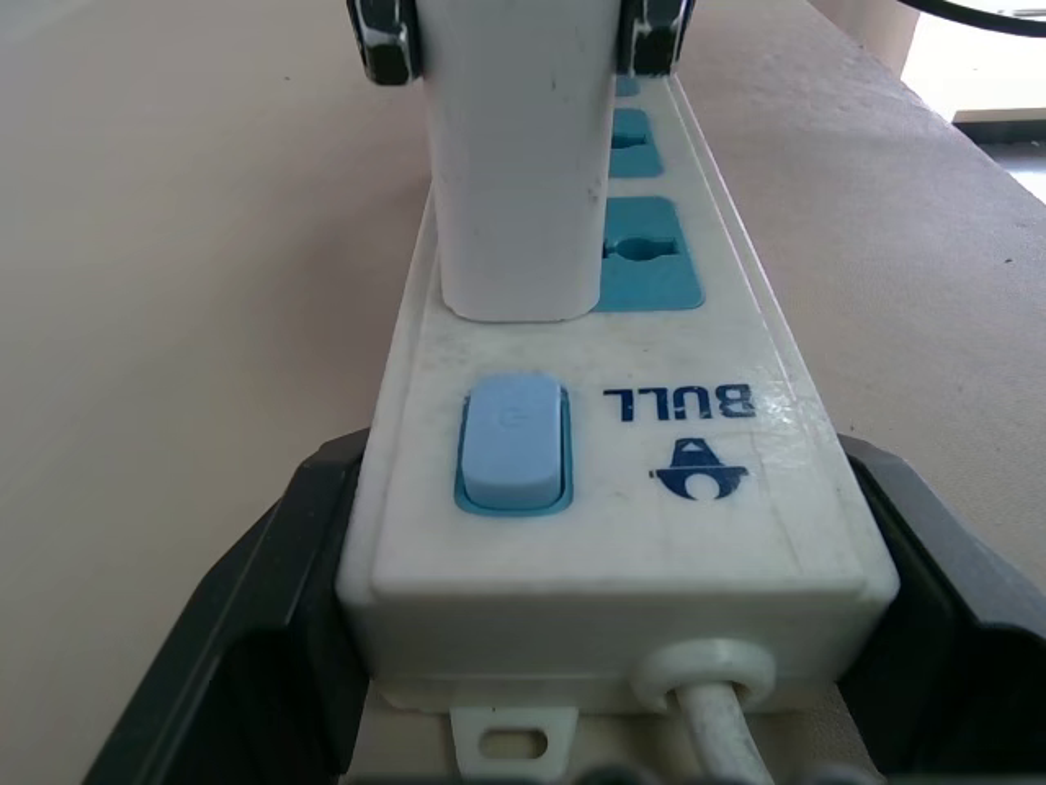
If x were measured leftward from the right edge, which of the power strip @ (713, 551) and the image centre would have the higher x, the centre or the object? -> The centre
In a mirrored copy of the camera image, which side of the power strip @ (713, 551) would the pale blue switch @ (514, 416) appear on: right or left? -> Right
